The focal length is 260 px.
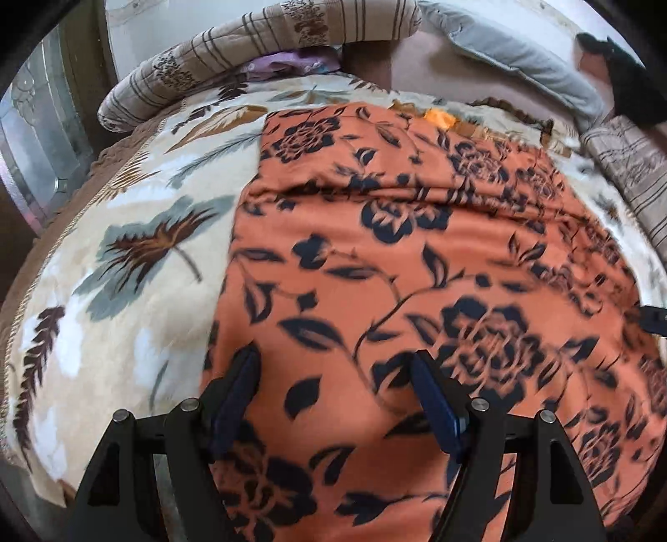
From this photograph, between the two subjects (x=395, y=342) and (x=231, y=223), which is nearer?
(x=395, y=342)

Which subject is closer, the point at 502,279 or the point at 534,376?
the point at 534,376

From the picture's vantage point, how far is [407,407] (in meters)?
0.102

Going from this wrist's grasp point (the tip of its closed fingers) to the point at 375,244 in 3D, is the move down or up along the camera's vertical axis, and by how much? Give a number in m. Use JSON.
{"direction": "up", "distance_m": 0.060}

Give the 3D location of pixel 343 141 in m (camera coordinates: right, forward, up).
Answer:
(0.010, 0.201, 0.128)

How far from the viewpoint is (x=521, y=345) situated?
114 mm

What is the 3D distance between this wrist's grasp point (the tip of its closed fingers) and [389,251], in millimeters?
70

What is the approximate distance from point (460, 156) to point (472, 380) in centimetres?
19.5

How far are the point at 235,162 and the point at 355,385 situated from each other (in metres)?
0.253

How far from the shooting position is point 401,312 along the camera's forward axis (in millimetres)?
131

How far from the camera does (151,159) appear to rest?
0.284 m

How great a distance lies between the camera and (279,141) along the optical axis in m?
0.224

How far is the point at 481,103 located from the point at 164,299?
72.7 cm

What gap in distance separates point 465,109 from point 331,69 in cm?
31.4

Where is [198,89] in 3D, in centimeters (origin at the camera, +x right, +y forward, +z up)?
(-30.6, 39.3, 45.1)

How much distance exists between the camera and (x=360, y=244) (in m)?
0.154

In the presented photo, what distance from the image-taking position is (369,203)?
16.6cm

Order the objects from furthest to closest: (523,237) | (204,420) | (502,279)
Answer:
(523,237) → (502,279) → (204,420)

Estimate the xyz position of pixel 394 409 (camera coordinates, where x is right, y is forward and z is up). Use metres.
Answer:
(0.028, 0.102, -0.055)

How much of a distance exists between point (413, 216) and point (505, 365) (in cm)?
11.0

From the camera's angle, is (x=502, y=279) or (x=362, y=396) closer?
(x=362, y=396)

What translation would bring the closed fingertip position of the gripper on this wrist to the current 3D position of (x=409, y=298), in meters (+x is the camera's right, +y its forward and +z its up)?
(0.043, 0.006, 0.028)

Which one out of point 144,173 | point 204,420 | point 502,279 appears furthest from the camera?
point 144,173

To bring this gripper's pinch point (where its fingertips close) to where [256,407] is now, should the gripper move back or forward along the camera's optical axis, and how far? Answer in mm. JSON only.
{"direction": "back", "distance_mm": 30}

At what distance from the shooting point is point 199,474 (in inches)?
1.73

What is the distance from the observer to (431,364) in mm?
95

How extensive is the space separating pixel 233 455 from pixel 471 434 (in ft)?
0.317
